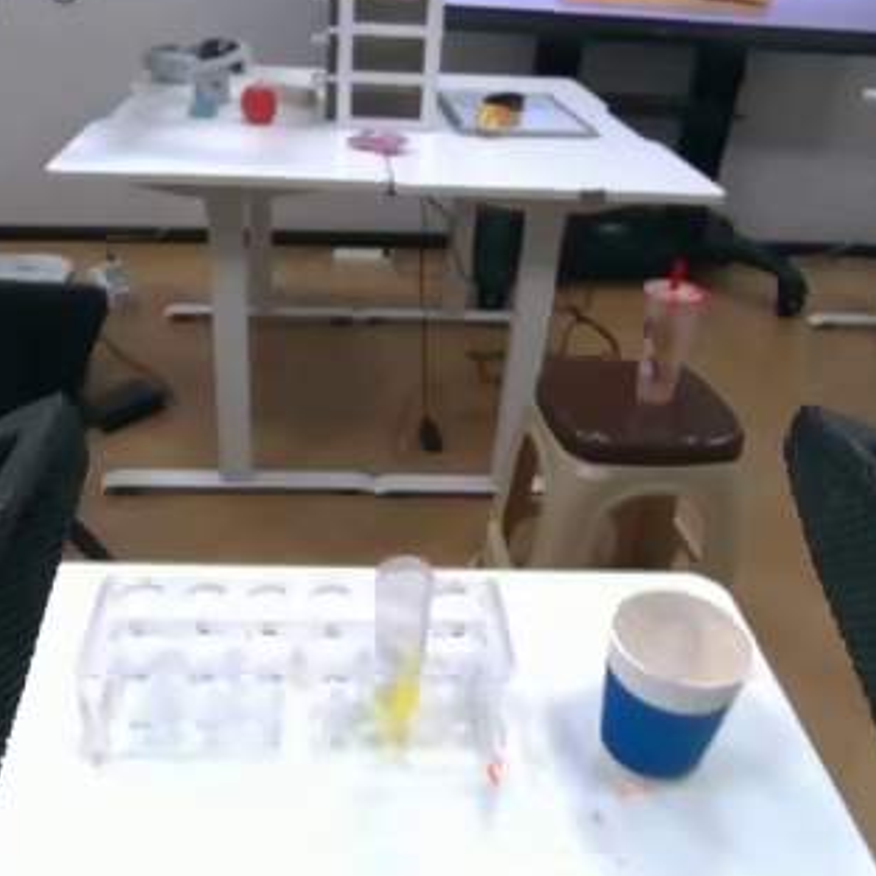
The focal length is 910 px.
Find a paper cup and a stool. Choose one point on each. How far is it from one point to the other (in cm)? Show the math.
Paper cup: pixel (684, 647), depth ≈ 48.3 cm
Stool: pixel (633, 457), depth ≈ 132.9 cm
Offset in the image plane ≈ 24.8 cm
Depth offset = 132.9 - 48.3 = 84.6 cm
Distance = sqrt(offset in the image plane^2 + depth offset^2) = sqrt(24.8^2 + 84.6^2) = 88.2 cm
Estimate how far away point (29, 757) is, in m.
0.51
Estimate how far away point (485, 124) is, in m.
1.87
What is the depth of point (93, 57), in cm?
298.6
